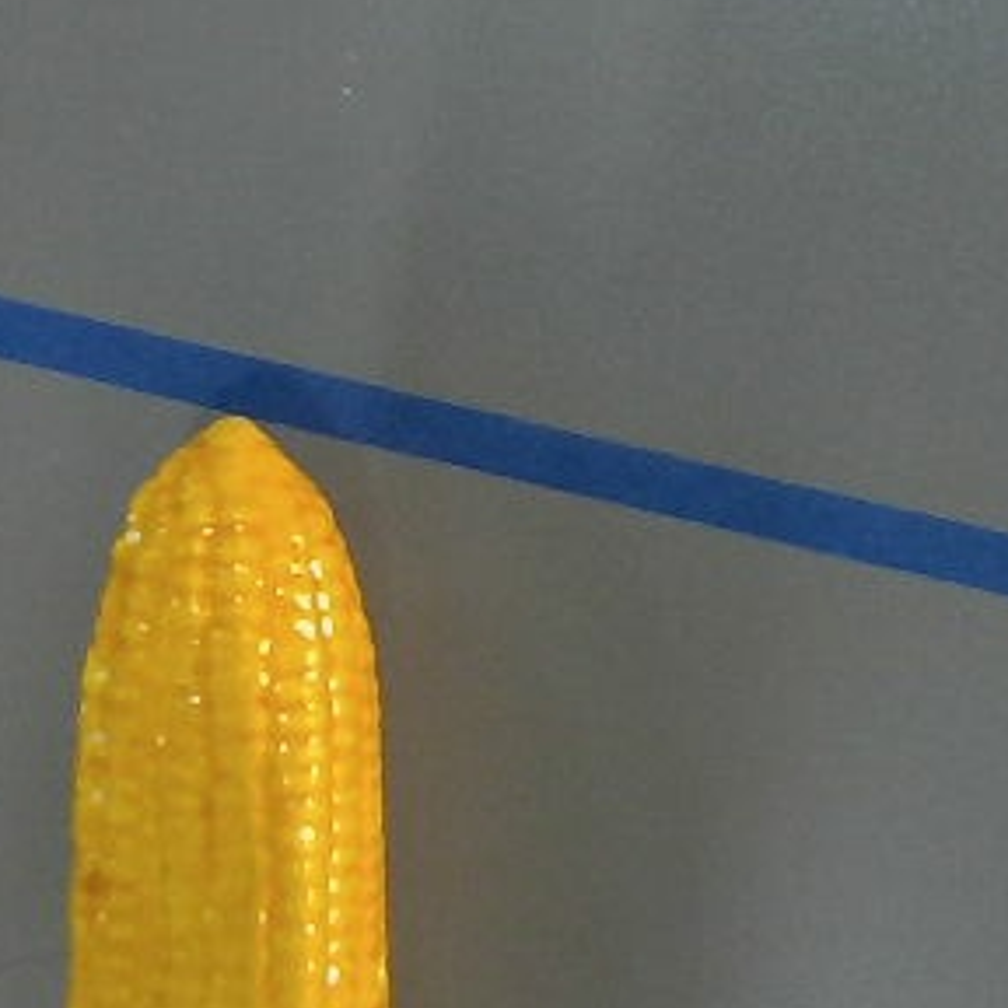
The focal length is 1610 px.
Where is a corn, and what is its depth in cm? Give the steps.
Position in the image: (232, 855)
Edge pixels: (71, 810), (383, 810)
Apparent span = 383 − 71 = 312 px
Real span ≈ 4.5 cm
Depth = focal length × real span / apparent span = 1610 × 4.5 / 312 = 23.2 cm
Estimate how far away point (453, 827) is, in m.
0.27
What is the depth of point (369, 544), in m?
0.27
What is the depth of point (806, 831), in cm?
26.5
